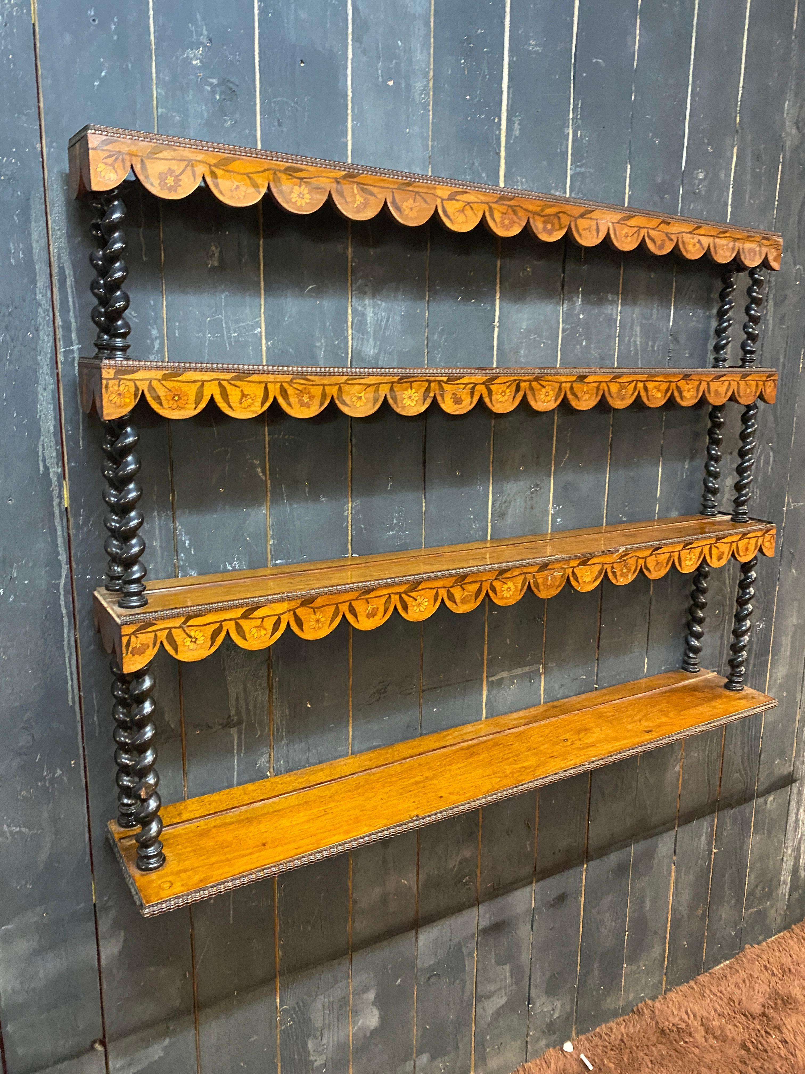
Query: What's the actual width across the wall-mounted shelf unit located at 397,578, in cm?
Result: 109.0 centimetres
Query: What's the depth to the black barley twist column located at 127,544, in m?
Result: About 1.413 metres.
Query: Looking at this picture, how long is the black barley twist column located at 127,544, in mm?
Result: Approximately 874 millimetres.
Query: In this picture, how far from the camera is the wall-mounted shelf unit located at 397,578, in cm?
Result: Estimated at 154.6 centimetres.
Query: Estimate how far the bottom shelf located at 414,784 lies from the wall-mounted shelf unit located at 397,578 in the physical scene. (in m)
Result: 0.349 metres
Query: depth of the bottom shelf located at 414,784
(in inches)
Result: Roughly 66.1 inches from the viewpoint.
